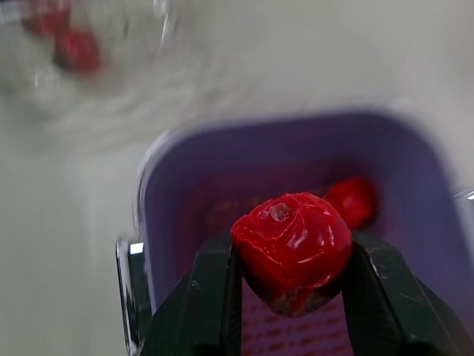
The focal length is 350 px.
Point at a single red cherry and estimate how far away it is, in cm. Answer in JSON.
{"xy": [292, 250], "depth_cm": 7.5}
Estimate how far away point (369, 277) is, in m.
0.069
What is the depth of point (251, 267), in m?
0.080
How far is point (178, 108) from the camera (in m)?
0.250
